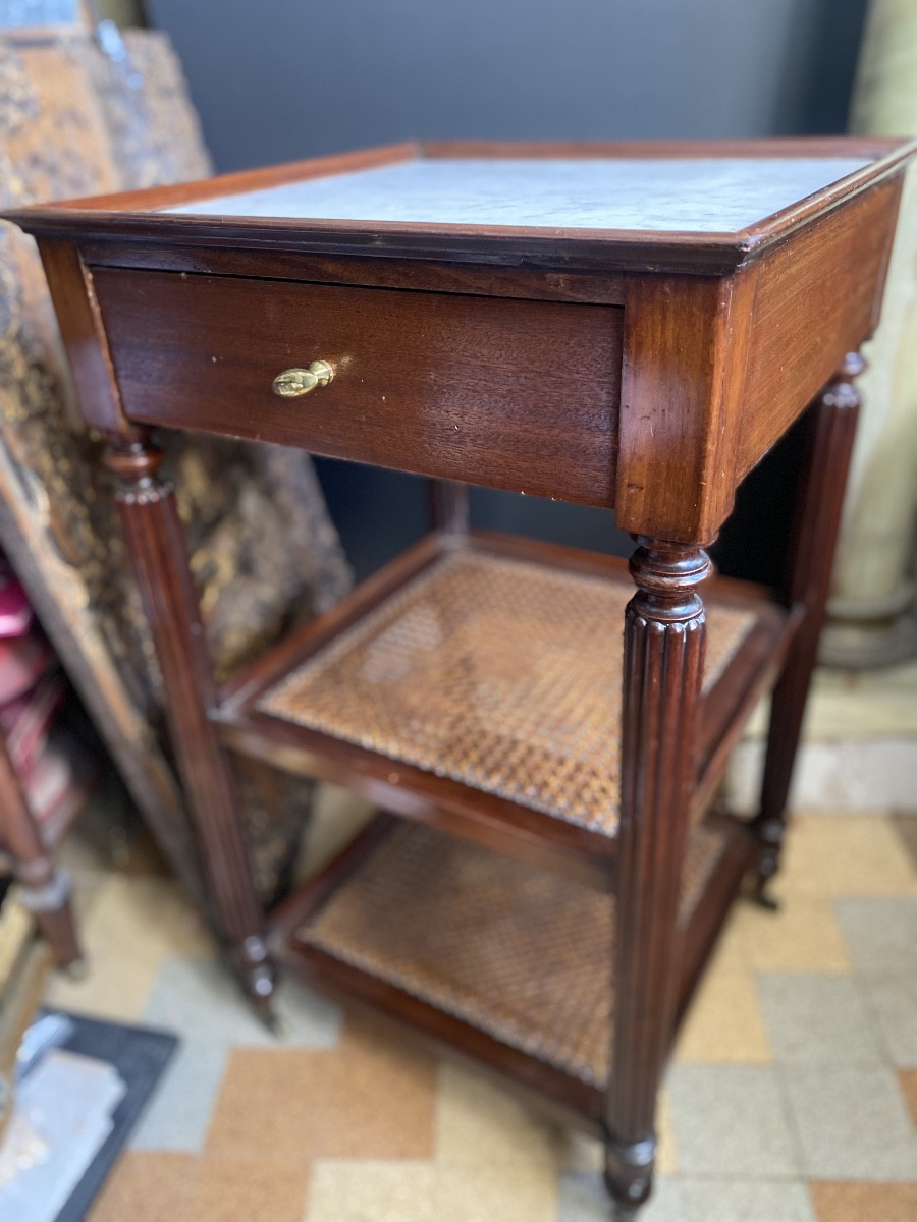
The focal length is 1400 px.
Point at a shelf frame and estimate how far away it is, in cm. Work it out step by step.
Pixel: (460, 795)
Endpoints: (220, 732), (772, 678)
Span in pixels = sqrt((772 - 220)**2 + (732 - 678)**2) = 555 px
True span ~ 42.0 cm
Distance = focal length * true span / span in pixels = 1400 * 42.0 / 555 = 105.9 cm
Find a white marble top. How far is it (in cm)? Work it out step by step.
Pixel: (552, 191)
Endpoints: (171, 212), (866, 163)
Span in pixels = sqrt((866 - 171)**2 + (212 - 163)**2) = 697 px
True span ~ 46.1 cm
Distance = focal length * true span / span in pixels = 1400 * 46.1 / 697 = 92.6 cm
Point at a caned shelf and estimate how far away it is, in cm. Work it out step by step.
Pixel: (489, 691)
Endpoints: (220, 707), (768, 677)
Span in pixels = sqrt((768 - 220)**2 + (707 - 677)**2) = 549 px
True span ~ 43.3 cm
Distance = focal length * true span / span in pixels = 1400 * 43.3 / 549 = 110.4 cm
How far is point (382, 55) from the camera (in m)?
1.272
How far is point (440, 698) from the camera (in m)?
1.102
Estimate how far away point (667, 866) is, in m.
0.909
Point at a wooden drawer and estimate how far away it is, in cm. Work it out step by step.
Pixel: (383, 374)
Endpoints: (108, 330), (613, 410)
Span in pixels = sqrt((613 - 108)**2 + (410 - 330)**2) = 511 px
True span ~ 30.6 cm
Distance = focal length * true span / span in pixels = 1400 * 30.6 / 511 = 83.8 cm
